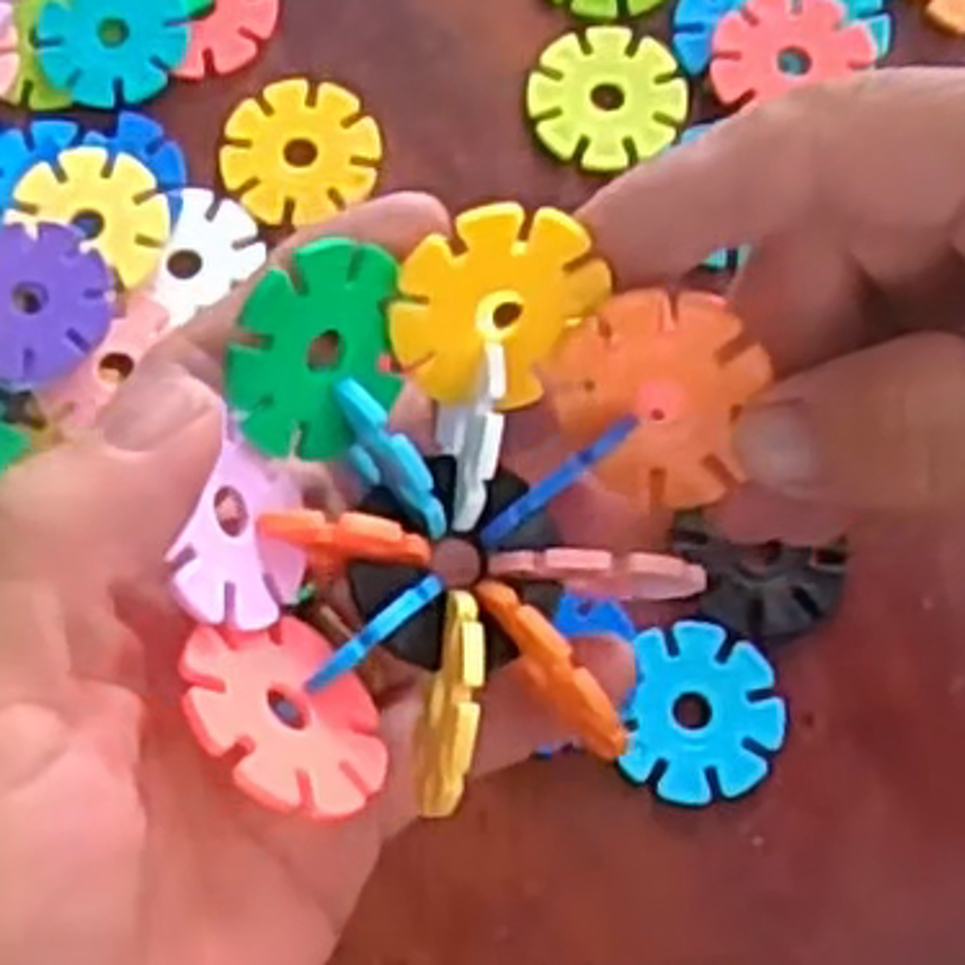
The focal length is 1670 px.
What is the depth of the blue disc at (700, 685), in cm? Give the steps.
Edge pixels: (699, 620), (699, 807)
True span ≈ 3.4 cm
Span in pixels = 807 - 620 = 187 px
Distance from the camera = focal length * true span / span in pixels = 1670 * 3.4 / 187 = 30.4 cm
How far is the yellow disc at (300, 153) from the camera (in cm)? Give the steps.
Edge pixels: (218, 153), (383, 153)
True span ≈ 3.3 cm
Span in pixels = 383 - 218 = 165 px
Distance from the camera = focal length * true span / span in pixels = 1670 * 3.3 / 165 = 33.4 cm
